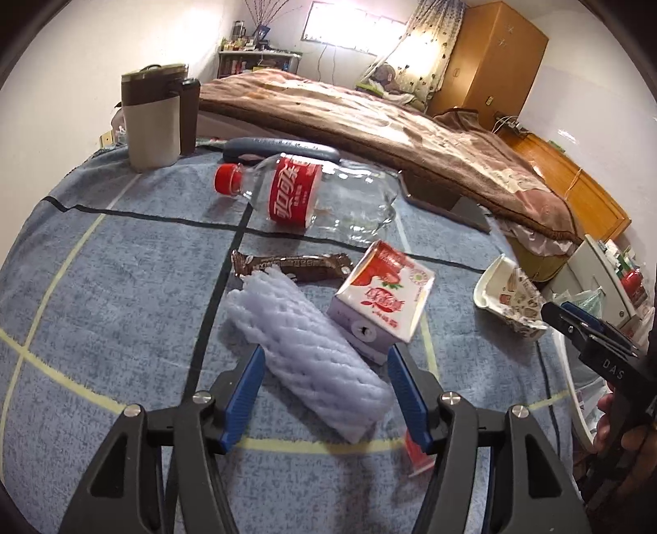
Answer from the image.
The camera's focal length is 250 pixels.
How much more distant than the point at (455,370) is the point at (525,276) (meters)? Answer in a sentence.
The depth gap between the point at (455,370) and the farther point at (525,276) is 0.034 metres.
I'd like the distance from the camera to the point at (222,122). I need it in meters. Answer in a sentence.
From the lens, the point at (222,122) is about 0.482 metres away.
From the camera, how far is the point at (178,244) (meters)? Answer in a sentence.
From where the picture was taken, the point at (178,244) is about 0.177 metres away.
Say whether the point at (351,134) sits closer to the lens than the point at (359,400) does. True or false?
False
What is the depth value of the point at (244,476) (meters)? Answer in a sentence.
Relative to the camera, the point at (244,476) sits at a depth of 0.096 metres.
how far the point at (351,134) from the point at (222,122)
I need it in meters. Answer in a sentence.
The point at (351,134) and the point at (222,122) are 0.331 metres apart.
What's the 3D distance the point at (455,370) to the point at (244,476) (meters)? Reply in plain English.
Straight-line distance, the point at (455,370) to the point at (244,476): 0.158 metres.
